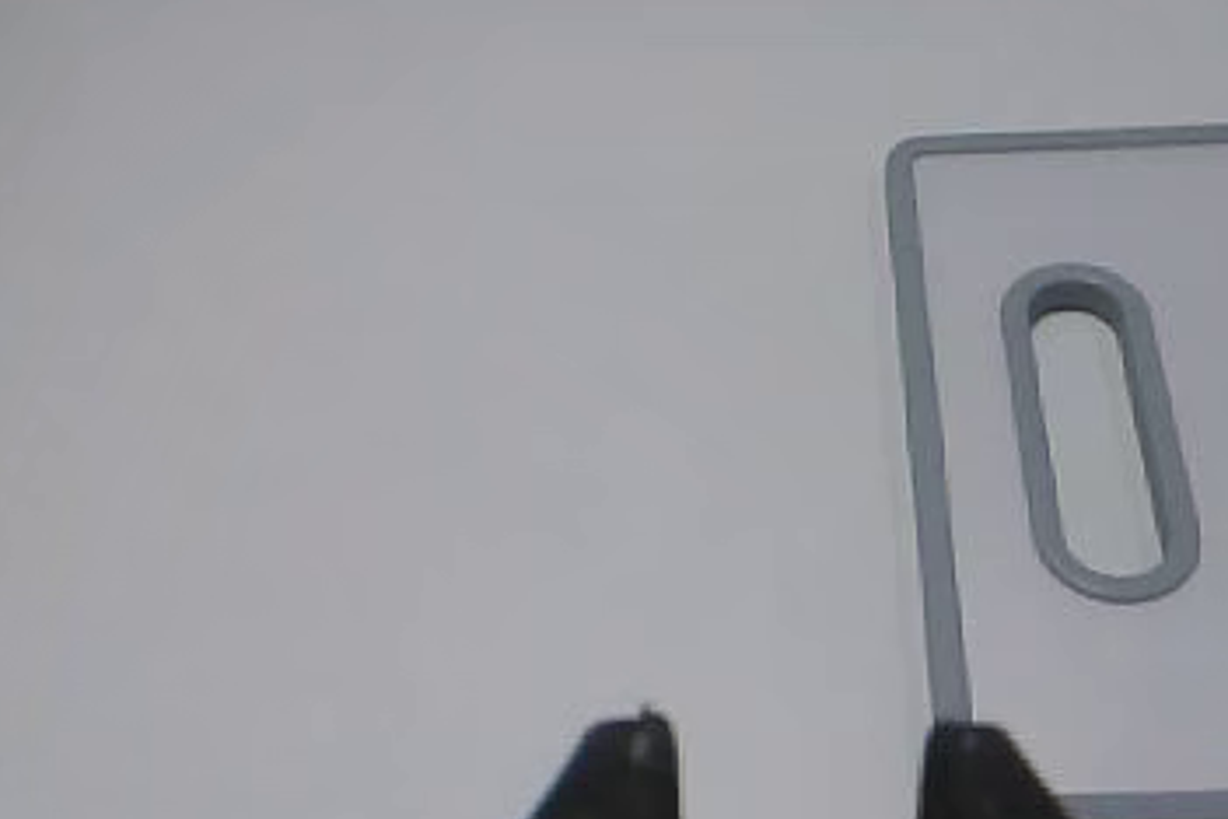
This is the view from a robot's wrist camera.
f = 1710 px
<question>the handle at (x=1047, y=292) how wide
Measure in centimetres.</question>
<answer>4 centimetres.</answer>
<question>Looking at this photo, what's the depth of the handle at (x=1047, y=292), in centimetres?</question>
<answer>47 centimetres.</answer>
